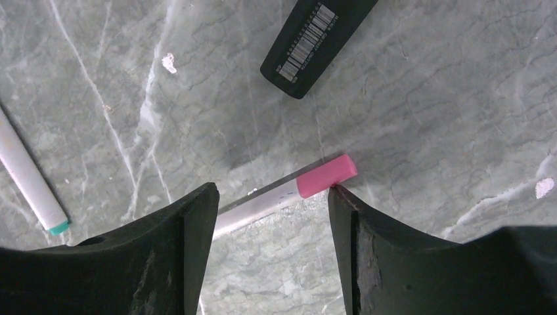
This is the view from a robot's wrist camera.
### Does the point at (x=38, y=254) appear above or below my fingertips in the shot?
The point at (x=38, y=254) appears below the fingertips in the shot.

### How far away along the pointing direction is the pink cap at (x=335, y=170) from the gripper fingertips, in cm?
0.6cm along the approach axis.

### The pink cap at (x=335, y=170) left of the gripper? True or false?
false

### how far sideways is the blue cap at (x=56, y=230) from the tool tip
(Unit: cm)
From here, 15.1cm to the left.

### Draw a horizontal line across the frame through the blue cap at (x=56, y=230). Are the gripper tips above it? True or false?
True.

